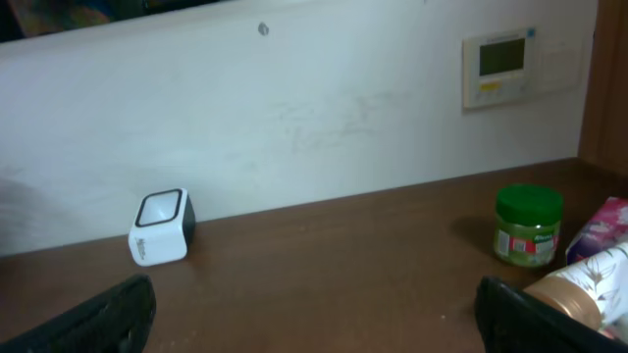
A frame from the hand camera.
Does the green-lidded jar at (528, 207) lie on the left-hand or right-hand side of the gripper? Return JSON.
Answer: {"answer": "right"}
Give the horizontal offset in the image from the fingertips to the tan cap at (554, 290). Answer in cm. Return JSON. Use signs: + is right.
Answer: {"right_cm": 18.6}
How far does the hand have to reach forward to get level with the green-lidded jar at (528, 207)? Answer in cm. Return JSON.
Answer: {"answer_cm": 23.5}
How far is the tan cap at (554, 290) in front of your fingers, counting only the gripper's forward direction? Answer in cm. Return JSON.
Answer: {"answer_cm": 11.2}
